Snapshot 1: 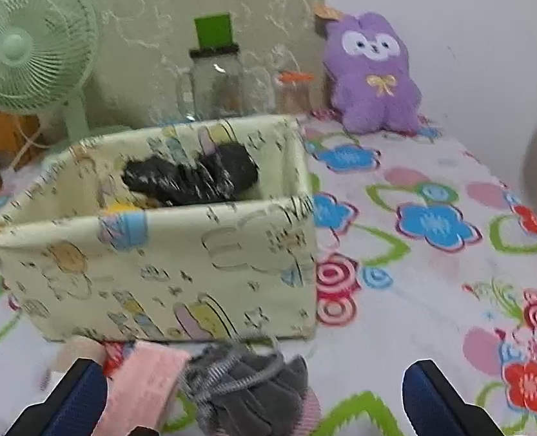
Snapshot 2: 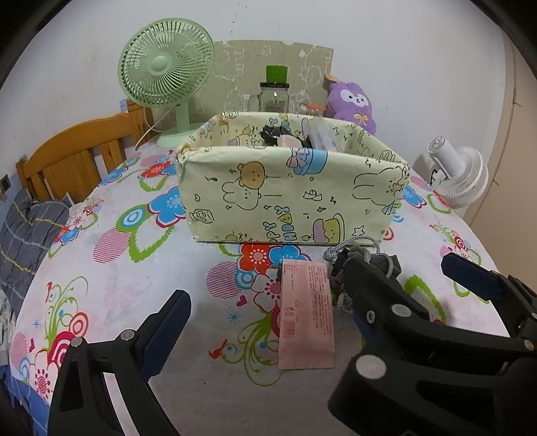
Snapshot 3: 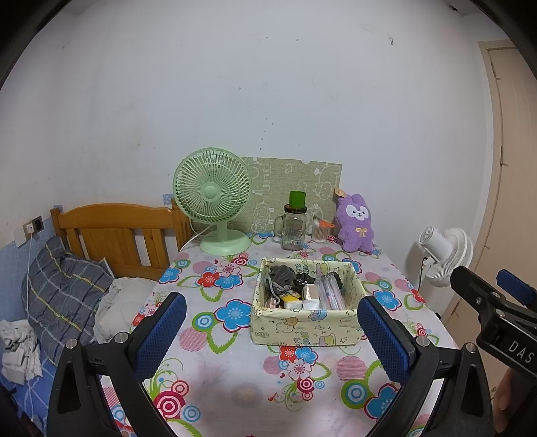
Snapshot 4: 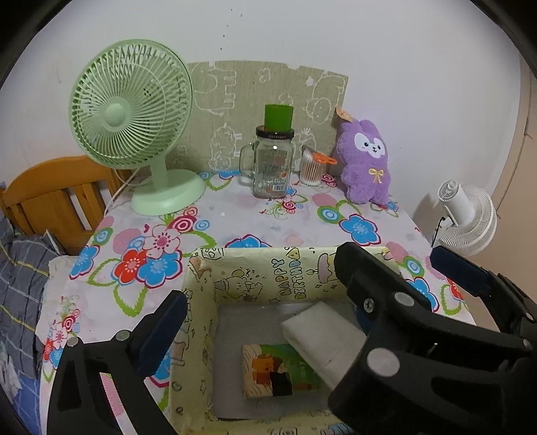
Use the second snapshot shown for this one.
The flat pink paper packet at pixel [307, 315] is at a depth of 0.140m.
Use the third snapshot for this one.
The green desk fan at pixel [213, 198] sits 0.509m from the camera.
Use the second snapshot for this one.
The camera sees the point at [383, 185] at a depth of 0.148m.
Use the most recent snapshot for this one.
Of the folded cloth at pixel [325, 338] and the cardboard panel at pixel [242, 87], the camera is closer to the folded cloth.
